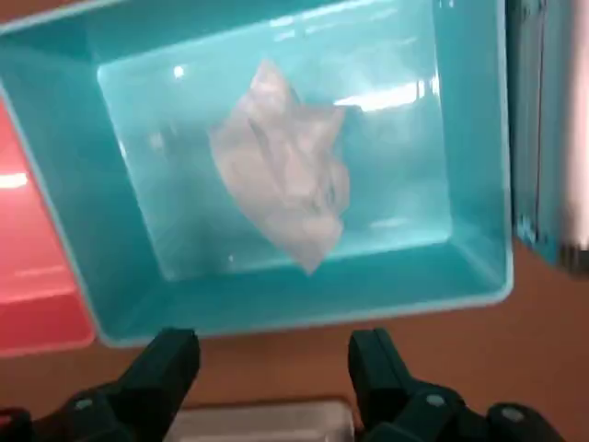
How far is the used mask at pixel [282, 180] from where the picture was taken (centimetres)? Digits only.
32.2

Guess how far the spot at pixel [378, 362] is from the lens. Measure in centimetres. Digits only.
11.3

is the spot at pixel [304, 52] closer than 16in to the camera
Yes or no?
yes

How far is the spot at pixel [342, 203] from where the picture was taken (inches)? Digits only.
12.5

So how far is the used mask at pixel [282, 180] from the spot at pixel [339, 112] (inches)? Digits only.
3.0

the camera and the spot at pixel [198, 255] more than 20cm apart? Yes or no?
yes

